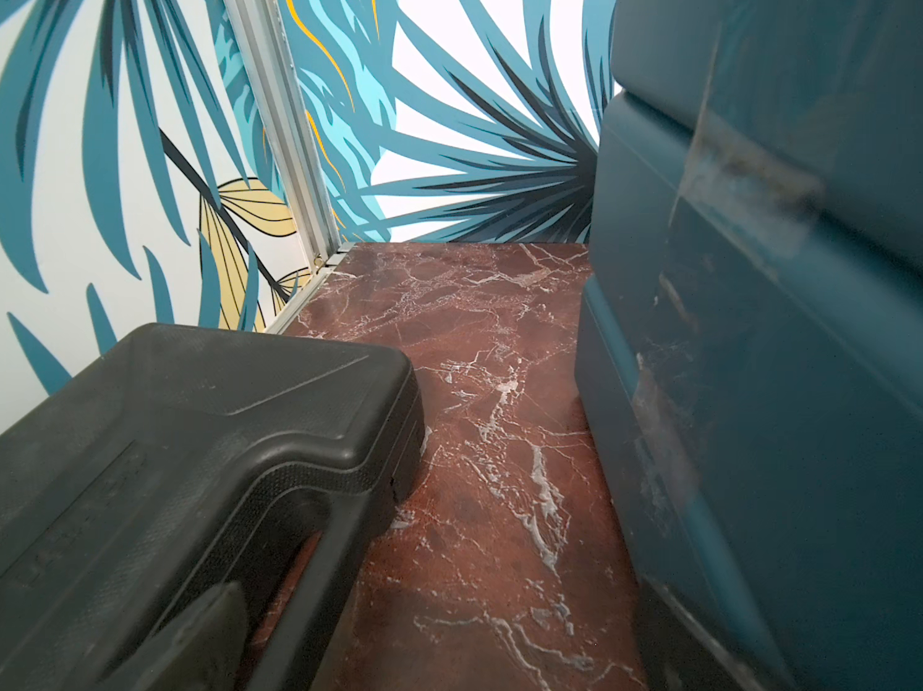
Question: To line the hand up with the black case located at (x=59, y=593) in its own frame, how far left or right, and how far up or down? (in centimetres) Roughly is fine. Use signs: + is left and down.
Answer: [12, 4]

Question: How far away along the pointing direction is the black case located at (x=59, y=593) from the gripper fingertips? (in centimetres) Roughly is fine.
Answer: 3

